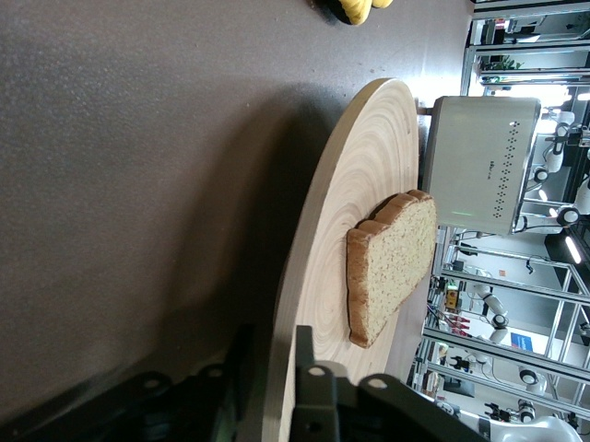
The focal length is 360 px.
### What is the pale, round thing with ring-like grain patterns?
It is a wooden plate or board.

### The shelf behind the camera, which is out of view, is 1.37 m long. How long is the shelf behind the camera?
The shelf behind the camera is 1.37 m long.

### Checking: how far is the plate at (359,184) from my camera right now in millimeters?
roughly 271 millimetres

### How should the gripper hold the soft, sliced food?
Gently, by its edges, without squeezing.

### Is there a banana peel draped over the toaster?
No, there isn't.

